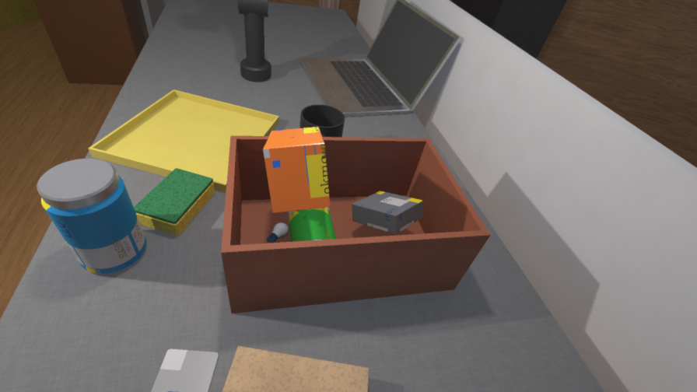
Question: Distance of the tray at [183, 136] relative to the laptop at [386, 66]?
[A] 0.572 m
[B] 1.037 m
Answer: A

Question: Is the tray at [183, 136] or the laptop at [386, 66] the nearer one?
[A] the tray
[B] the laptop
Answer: A

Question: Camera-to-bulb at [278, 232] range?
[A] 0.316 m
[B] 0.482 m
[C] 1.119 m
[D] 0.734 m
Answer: B

